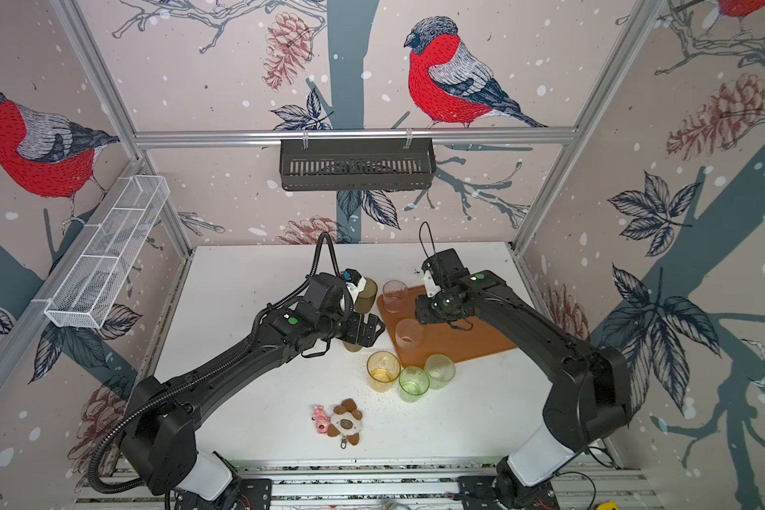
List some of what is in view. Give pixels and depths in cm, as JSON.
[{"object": "brown flower plush keychain", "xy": [346, 421], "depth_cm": 82.0}, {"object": "pink small toy", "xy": [321, 420], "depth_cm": 81.8}, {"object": "black hanging wire basket", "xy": [406, 163], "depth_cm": 95.4}]
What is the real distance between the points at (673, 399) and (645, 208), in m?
0.39
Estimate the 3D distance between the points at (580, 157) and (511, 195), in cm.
19.9
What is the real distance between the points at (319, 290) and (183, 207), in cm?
74.3
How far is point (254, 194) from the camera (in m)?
1.11
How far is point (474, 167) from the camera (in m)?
1.04
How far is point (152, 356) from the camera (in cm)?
101.9
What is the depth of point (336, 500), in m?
0.75
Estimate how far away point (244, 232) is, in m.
1.22
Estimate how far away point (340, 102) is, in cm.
91.0
